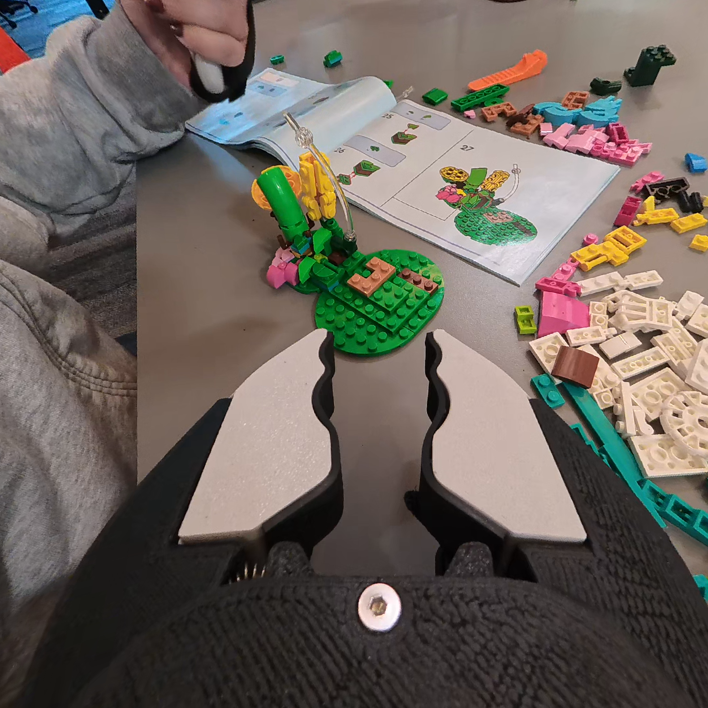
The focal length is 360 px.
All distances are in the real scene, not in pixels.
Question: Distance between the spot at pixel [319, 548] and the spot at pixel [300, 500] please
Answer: About 94 millimeters, straight-line.

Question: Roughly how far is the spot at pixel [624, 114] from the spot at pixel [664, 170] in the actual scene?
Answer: About 74 millimeters, straight-line.

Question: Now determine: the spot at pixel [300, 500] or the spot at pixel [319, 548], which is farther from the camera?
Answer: the spot at pixel [319, 548]

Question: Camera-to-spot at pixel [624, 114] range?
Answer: 260 millimeters or so.

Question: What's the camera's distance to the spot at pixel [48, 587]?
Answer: 194 millimeters from the camera.

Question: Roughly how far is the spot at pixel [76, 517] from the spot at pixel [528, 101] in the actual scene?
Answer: I get 430 millimeters.

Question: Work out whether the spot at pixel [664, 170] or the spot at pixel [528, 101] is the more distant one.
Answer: The spot at pixel [528, 101] is further away.

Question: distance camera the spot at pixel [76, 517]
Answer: Estimated at 208 millimeters.

